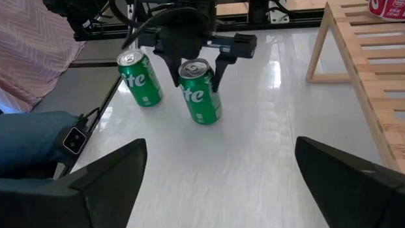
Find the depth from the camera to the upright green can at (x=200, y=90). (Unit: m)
0.362
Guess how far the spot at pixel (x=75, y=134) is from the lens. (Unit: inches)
16.6
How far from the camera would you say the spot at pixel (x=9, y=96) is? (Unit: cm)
156.6
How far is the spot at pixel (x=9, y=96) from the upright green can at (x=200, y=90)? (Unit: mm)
1891
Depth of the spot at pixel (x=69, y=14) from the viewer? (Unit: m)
0.717
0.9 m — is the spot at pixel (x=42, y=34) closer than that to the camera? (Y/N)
N
